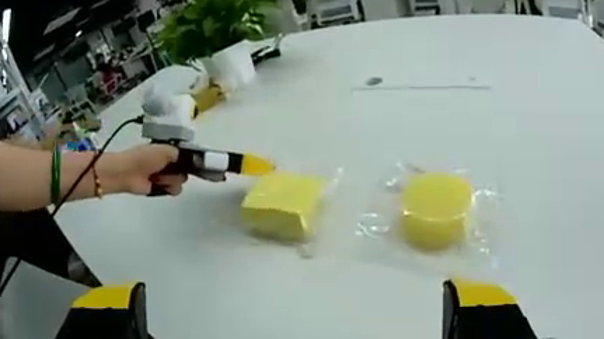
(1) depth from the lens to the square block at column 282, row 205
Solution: 13.1 in from the camera.
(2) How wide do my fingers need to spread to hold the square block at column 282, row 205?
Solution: I'd say 3.5 in.
